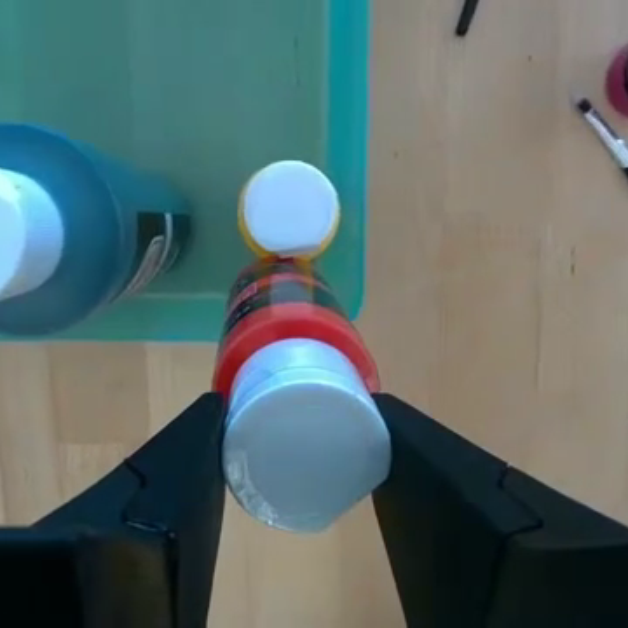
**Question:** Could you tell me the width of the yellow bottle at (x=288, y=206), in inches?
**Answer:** 1.1 in

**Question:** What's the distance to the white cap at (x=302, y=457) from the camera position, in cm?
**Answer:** 8.8 cm

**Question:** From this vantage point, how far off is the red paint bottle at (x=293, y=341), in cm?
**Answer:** 10.4 cm

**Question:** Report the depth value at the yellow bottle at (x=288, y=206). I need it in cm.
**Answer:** 16.2 cm

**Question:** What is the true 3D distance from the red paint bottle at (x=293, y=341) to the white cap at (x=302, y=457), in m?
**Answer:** 0.024 m

